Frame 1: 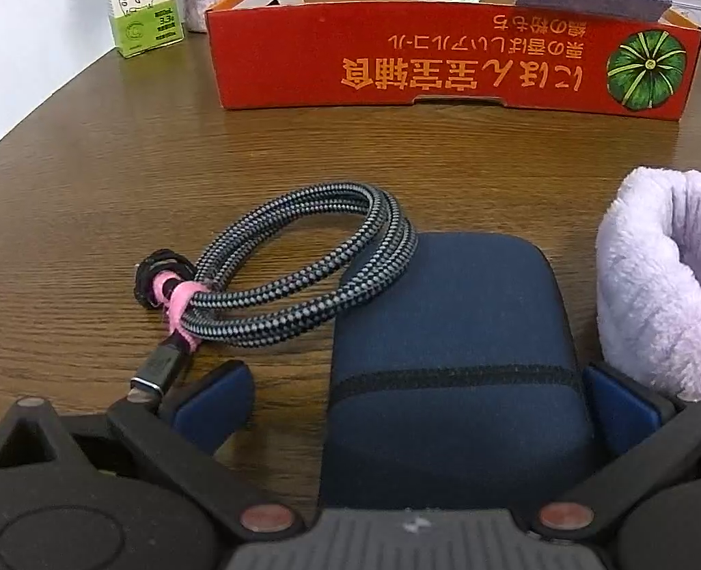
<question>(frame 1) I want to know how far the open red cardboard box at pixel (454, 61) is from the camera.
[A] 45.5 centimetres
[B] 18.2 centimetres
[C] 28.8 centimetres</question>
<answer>[C]</answer>
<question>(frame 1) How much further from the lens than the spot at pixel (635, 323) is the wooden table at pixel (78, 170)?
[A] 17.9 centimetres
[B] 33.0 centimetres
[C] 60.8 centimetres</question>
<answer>[A]</answer>
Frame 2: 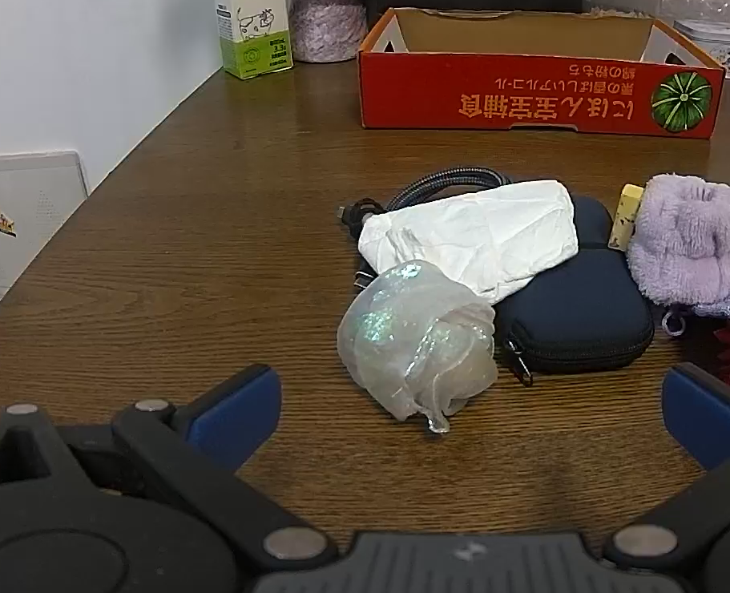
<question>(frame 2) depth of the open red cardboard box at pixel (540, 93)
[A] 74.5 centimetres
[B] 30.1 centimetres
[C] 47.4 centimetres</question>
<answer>[C]</answer>
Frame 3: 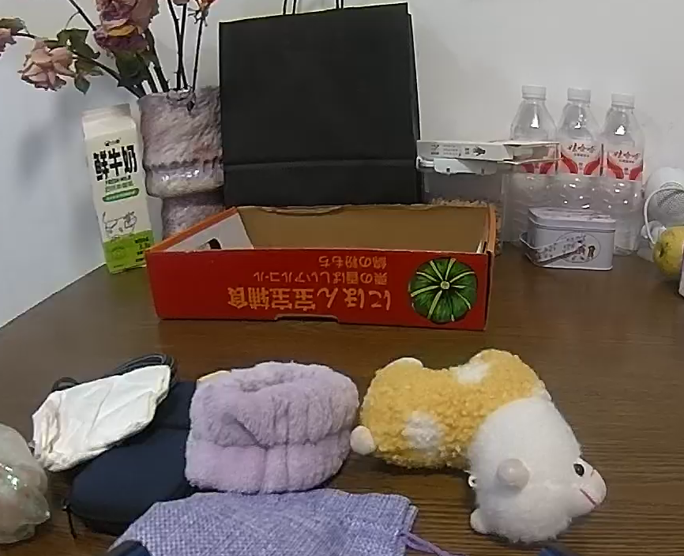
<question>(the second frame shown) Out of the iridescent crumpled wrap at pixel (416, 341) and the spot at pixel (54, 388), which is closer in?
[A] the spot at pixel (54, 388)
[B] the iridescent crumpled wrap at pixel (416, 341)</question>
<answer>[B]</answer>
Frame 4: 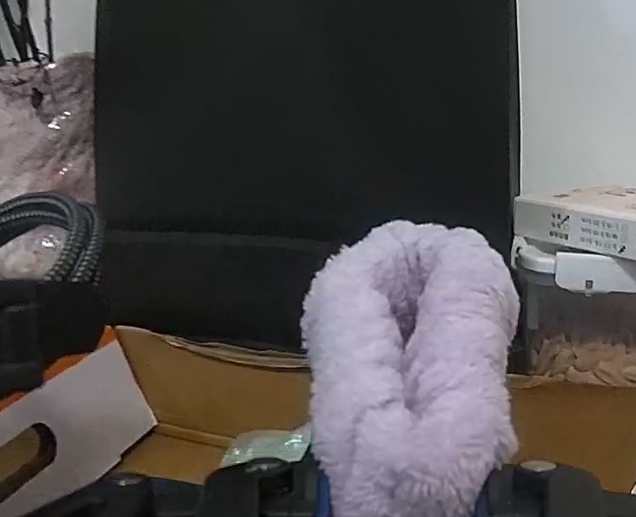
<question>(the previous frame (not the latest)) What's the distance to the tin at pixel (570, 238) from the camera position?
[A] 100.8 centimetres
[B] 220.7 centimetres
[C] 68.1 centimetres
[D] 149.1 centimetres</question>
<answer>[C]</answer>
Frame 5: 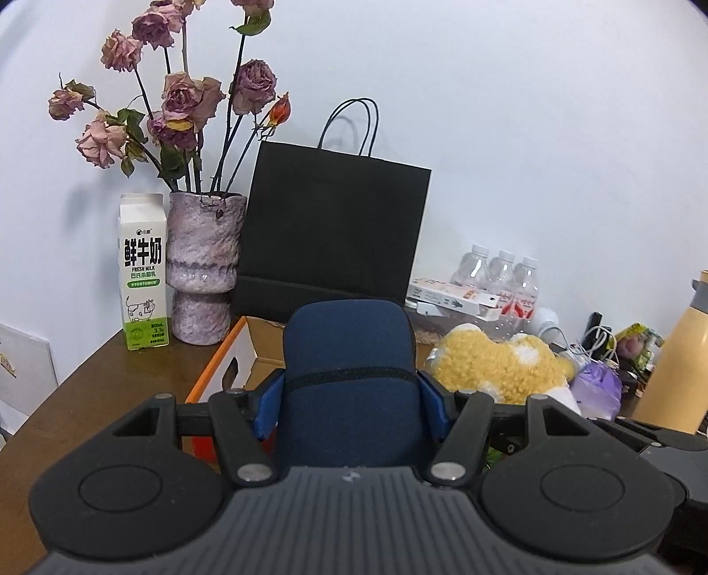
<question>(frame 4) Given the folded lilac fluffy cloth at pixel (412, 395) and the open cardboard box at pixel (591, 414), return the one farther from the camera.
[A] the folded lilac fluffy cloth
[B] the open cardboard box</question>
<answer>[B]</answer>
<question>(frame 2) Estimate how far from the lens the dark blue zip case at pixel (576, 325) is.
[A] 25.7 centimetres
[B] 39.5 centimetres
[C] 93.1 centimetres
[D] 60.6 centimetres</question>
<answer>[A]</answer>
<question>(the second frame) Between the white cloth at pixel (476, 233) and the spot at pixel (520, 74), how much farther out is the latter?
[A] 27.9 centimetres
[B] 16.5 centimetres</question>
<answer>[B]</answer>
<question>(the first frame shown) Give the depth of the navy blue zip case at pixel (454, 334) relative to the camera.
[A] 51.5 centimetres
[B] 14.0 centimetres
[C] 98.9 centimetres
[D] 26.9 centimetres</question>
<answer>[B]</answer>
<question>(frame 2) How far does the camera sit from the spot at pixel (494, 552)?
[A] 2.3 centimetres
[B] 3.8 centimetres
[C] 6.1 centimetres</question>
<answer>[C]</answer>
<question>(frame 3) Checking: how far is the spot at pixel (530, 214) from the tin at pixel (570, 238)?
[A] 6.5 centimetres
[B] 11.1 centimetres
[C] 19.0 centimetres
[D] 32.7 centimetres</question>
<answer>[A]</answer>
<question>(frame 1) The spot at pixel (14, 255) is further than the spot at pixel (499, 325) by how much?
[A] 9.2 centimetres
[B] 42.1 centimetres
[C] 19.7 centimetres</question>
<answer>[A]</answer>
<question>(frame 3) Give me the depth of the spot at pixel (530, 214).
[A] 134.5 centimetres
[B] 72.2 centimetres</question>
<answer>[B]</answer>
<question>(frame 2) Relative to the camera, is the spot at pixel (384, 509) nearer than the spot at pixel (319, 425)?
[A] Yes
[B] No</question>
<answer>[A]</answer>
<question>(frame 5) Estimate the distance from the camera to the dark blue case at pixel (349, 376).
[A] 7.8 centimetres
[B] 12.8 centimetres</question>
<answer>[B]</answer>
